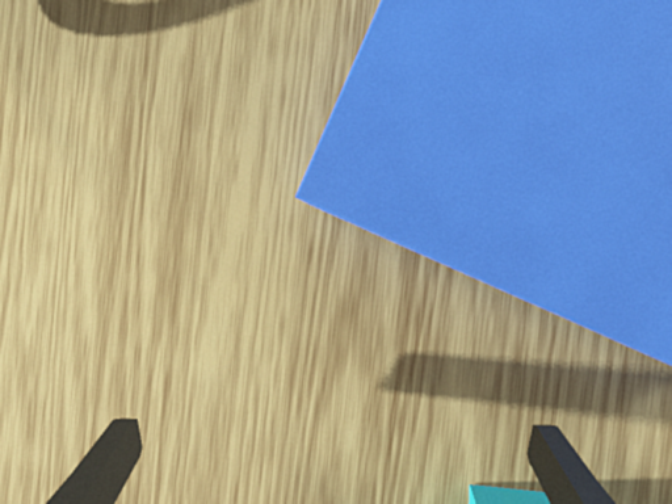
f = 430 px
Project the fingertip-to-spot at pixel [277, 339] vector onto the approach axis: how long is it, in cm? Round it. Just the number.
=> 4
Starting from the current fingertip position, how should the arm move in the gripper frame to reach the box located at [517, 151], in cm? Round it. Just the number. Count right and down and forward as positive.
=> [+5, -7, +2]
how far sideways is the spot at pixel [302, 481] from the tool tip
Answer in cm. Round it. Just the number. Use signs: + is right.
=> -1
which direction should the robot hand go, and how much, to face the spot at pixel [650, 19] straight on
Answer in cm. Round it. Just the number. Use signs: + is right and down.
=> [+8, -10]
